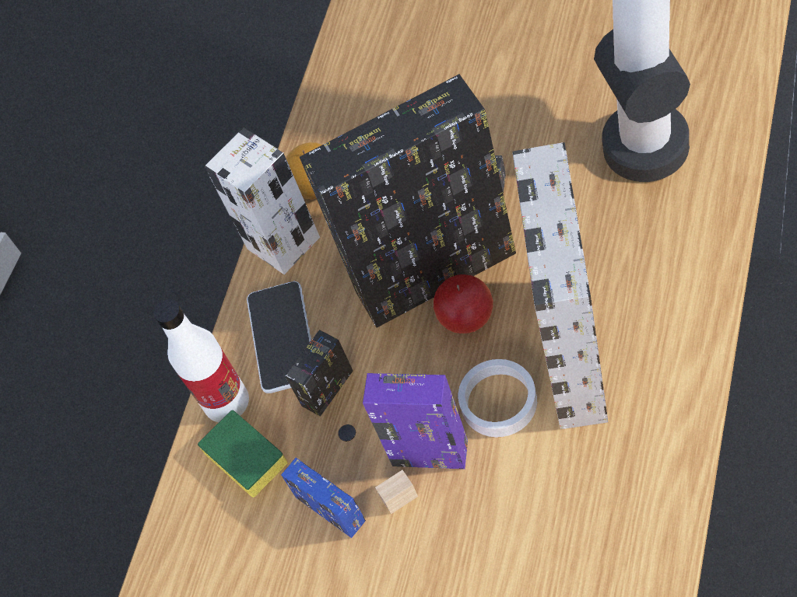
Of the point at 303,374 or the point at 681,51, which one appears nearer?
the point at 303,374

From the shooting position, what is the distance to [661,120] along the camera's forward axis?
1.751 meters

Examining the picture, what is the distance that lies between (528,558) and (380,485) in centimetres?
19.0

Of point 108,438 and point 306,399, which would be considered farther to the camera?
point 108,438

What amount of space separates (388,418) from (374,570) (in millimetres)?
190

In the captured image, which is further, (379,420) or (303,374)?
(303,374)

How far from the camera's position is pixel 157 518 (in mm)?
1700

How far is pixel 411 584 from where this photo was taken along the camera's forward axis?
1.597 meters

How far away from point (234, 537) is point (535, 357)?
425 mm

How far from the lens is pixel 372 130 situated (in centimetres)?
155.6

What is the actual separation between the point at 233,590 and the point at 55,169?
1711mm

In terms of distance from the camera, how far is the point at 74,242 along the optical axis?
300.3 centimetres

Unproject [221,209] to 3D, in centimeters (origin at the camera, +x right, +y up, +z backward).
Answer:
(-37.7, 19.0, -297.4)

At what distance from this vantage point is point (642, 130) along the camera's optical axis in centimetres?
175.7

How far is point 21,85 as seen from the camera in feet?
10.731

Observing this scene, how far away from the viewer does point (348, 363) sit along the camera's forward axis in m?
1.733

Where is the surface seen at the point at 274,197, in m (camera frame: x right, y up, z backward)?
(-0.155, 0.127, -1.739)
